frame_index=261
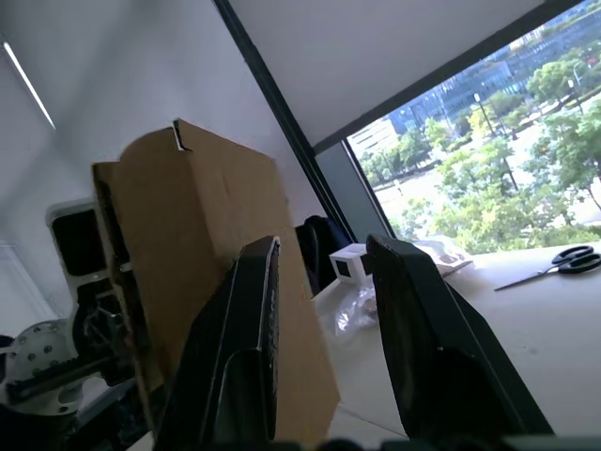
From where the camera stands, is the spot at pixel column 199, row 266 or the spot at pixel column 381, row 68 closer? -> The spot at pixel column 199, row 266
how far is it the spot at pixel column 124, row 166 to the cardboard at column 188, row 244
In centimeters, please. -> ~2.8 cm
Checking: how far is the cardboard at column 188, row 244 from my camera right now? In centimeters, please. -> ~9.1 cm
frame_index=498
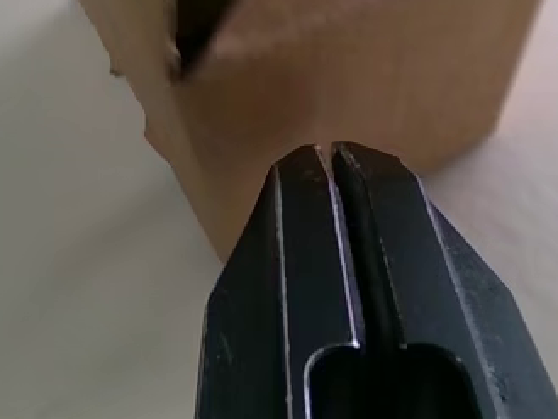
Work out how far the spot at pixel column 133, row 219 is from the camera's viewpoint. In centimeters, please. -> ~13.5 cm
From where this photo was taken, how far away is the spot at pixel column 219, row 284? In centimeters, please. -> ~7.0 cm
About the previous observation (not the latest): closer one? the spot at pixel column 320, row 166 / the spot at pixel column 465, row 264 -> The spot at pixel column 465, row 264
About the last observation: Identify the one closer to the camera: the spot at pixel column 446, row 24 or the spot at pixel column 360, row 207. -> The spot at pixel column 360, row 207
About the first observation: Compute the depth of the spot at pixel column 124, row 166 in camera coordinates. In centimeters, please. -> ~9.7 cm
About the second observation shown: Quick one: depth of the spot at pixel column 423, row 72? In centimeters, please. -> ~10.8 cm
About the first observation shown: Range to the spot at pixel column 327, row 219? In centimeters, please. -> ~93.6 cm
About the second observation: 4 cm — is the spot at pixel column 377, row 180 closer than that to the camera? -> Nope
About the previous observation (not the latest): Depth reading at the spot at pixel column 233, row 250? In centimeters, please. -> ~10.0 cm
